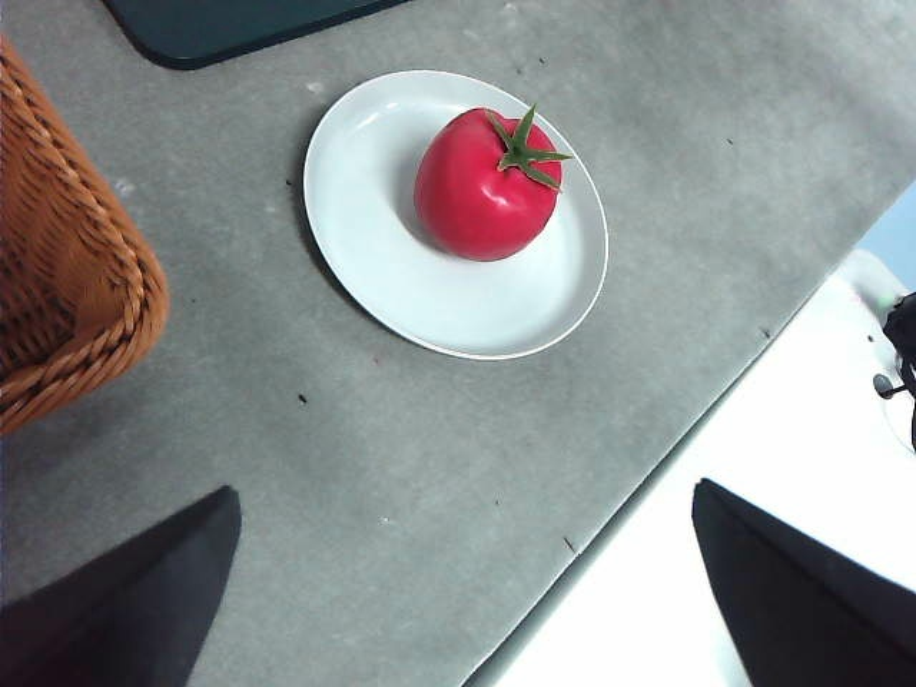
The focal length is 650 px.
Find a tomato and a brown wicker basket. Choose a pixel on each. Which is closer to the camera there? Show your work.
Tomato: pixel (491, 175), depth ~ 33.1 cm
Brown wicker basket: pixel (83, 296), depth ~ 27.1 cm
Compare the depths: 27.1 < 33.1
Closer to the camera: brown wicker basket
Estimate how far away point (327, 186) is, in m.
0.358
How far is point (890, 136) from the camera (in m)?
0.608
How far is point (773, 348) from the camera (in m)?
0.456
